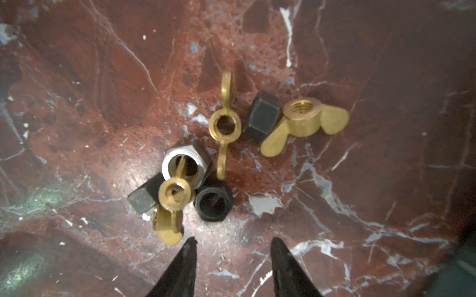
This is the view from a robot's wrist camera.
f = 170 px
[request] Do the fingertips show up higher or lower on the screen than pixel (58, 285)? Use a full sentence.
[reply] The fingertips are higher in the picture.
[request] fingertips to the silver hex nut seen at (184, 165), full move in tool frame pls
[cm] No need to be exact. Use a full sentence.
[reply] The fingertips will meet the silver hex nut seen at (184, 165) after a gripper-frame move of 3 cm to the left, 4 cm up and 1 cm forward.
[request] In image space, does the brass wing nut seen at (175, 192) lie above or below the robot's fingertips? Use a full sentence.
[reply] In the picture, the brass wing nut seen at (175, 192) is above the robot's fingertips.
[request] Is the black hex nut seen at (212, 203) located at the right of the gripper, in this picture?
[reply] no
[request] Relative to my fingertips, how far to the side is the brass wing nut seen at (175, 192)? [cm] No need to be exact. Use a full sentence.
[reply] Lining my fingers up with the brass wing nut seen at (175, 192) takes a sideways move of 3 cm to the left.
